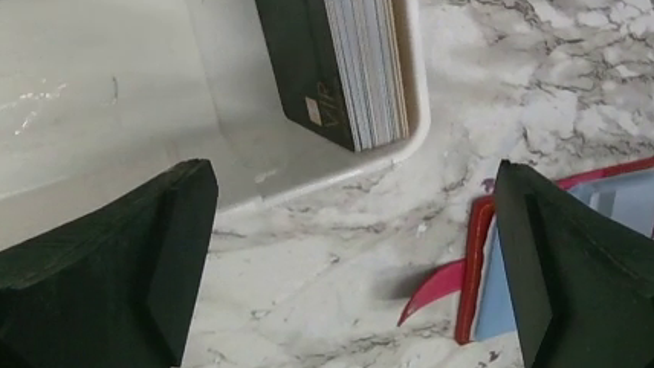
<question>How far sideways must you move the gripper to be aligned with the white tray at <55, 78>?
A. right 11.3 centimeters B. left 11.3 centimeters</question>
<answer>B</answer>
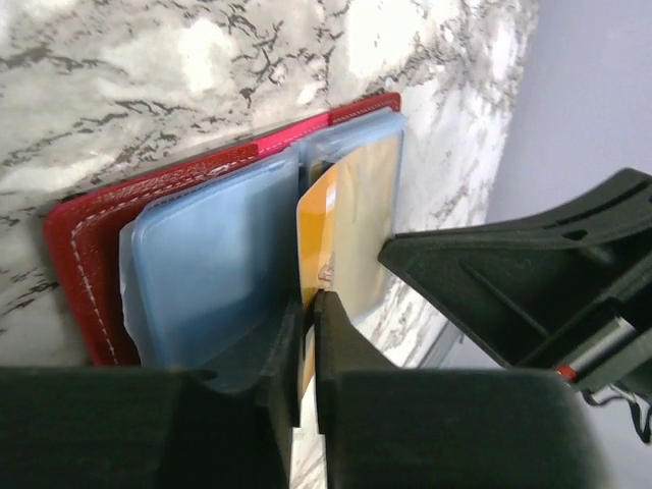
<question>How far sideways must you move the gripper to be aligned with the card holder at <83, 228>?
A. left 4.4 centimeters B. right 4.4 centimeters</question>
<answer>A</answer>
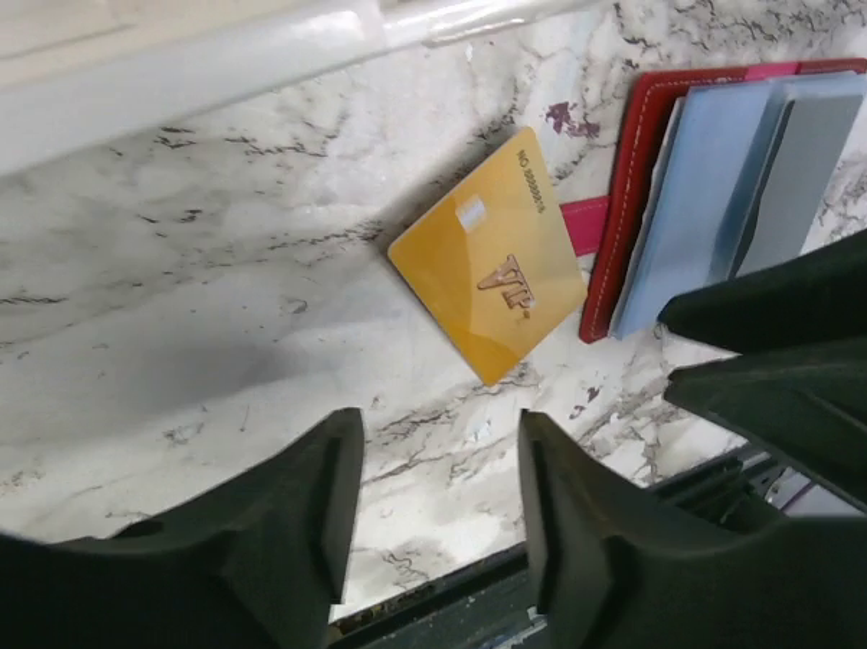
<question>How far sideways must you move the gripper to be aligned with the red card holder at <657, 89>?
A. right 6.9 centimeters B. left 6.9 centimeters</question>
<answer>A</answer>
